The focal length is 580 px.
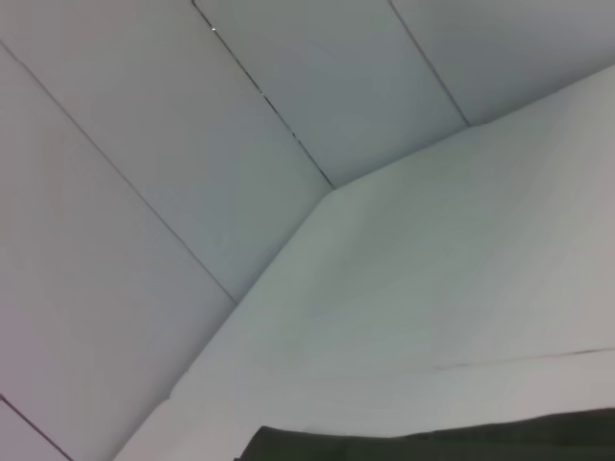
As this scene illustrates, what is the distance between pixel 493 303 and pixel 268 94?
0.817 m

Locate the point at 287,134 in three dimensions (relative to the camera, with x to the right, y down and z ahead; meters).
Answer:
(-0.056, -0.220, 1.294)

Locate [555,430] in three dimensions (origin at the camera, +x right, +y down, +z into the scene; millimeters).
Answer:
(169, 137, 408)

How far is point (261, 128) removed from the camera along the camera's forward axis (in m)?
1.258

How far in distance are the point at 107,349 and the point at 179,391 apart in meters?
0.141

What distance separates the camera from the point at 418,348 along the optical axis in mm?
597

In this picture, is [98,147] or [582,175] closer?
[582,175]

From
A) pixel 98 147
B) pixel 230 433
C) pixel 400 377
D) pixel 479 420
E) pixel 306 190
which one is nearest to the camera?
pixel 479 420

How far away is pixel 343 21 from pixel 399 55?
0.118 metres

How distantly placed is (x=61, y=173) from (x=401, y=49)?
0.615 metres

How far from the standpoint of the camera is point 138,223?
1.053 metres

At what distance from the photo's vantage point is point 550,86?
0.924 meters

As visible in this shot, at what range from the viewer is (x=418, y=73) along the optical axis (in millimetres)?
1036

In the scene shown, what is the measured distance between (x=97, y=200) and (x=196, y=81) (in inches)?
12.86

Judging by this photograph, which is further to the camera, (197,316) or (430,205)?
(197,316)

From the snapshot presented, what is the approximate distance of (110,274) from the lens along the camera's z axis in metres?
1.004

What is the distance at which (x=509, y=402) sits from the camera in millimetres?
457

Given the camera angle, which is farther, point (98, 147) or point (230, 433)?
point (98, 147)

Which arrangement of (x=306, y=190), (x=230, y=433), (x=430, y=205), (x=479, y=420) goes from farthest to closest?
(x=306, y=190), (x=430, y=205), (x=230, y=433), (x=479, y=420)

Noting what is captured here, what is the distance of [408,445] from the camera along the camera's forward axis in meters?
0.494

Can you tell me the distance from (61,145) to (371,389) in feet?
2.274

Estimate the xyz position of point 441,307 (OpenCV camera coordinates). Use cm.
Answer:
(13.9, 8.0, 63.0)

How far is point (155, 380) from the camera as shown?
3.337ft
